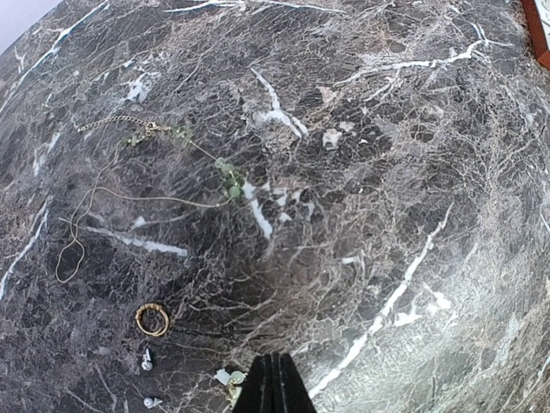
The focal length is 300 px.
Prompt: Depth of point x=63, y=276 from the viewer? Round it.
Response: I'd estimate 7 inches.

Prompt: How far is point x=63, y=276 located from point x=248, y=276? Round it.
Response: Close to 6 inches.

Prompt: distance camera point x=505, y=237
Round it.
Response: It's 7 inches away.

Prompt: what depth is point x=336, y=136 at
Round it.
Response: Approximately 8 inches.

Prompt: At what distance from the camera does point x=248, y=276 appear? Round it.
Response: It's roughly 7 inches from the lens.

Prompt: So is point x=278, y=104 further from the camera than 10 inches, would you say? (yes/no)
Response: No.

